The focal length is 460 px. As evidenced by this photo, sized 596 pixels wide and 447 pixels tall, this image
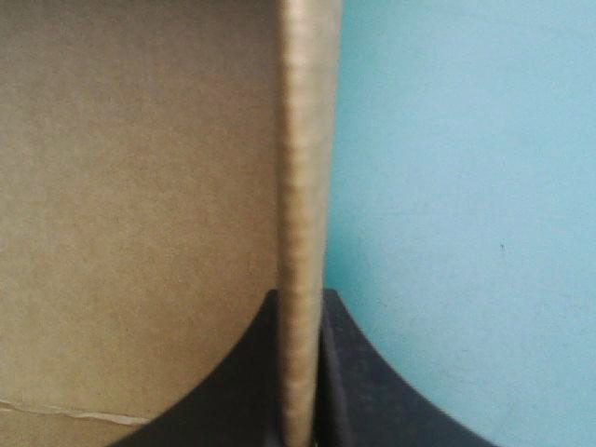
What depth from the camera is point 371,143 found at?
1.050 feet

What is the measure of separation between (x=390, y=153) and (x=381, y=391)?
0.254 meters

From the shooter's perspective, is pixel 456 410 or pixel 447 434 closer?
pixel 447 434

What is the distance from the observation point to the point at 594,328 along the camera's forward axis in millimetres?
261

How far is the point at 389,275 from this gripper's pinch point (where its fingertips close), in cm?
17.5

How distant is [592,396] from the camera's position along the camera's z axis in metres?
0.250

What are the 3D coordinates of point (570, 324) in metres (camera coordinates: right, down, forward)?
(0.155, 0.070, 0.263)

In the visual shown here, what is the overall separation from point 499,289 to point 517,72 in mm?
152

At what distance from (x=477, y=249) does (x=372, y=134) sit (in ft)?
0.338

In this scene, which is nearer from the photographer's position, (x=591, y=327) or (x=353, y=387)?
(x=353, y=387)

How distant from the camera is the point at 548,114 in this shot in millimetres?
307

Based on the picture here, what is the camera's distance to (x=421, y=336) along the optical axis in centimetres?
27.3

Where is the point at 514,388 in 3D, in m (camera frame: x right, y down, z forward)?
(0.120, 0.103, 0.257)

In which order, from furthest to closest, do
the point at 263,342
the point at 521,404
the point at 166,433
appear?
the point at 521,404 > the point at 263,342 > the point at 166,433

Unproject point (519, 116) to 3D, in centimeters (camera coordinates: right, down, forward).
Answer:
(14.8, -5.7, 30.9)

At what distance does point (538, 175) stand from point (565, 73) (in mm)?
79

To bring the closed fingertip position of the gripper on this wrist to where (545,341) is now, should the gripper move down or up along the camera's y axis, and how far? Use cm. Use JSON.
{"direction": "down", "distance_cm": 4.7}

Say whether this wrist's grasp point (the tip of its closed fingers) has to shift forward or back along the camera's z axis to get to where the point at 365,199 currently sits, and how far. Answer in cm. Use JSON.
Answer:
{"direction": "forward", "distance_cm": 18.5}

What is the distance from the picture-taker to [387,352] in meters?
0.273

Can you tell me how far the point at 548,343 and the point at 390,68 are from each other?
206 mm

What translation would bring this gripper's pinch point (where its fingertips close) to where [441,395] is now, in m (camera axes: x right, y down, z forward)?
(0.080, 0.077, 0.139)

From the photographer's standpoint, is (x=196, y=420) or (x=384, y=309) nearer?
(x=196, y=420)

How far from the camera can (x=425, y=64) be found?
33.4 cm

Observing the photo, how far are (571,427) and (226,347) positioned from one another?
0.197m

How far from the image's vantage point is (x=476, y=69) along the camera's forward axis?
326 millimetres

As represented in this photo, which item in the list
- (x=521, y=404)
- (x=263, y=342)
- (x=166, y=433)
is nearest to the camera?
(x=166, y=433)

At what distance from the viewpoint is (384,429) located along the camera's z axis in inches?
2.47
